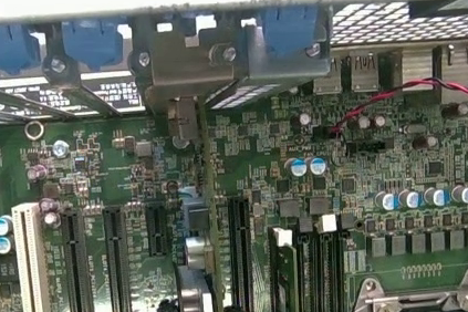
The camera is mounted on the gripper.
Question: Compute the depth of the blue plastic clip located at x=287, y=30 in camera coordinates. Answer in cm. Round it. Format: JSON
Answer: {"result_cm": 9}

